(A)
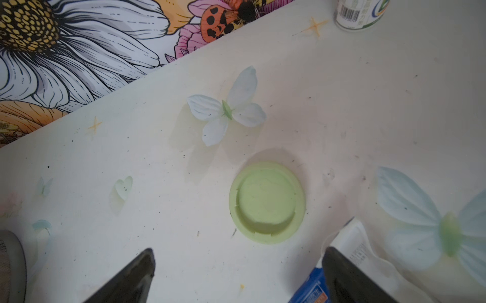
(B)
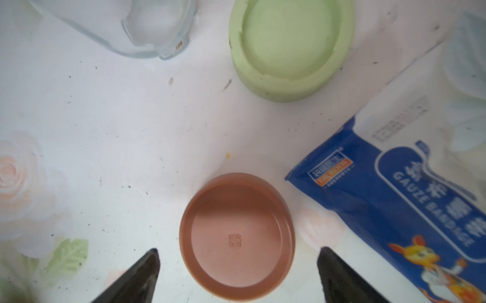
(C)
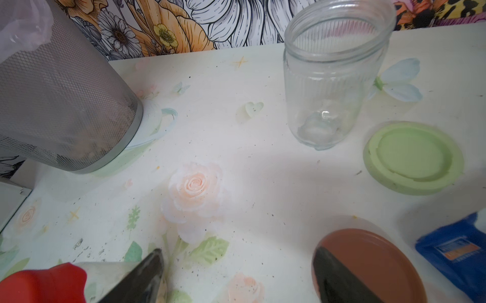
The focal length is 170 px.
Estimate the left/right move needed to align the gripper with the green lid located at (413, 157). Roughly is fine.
right 197 millimeters
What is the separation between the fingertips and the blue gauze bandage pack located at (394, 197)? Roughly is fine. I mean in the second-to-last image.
90 millimeters
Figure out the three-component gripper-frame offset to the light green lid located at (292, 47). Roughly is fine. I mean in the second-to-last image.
right 38 millimeters, up 100 millimeters, forward 82 millimeters
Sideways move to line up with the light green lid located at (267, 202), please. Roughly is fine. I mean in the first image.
right 30 millimeters
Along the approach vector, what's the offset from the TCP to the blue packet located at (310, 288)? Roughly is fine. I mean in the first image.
19 millimeters
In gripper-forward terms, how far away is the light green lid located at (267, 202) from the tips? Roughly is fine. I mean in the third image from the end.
85 millimeters
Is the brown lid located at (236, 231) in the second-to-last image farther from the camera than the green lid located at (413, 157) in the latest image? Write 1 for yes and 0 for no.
0
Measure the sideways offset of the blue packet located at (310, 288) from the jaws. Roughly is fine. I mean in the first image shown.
right 59 millimeters
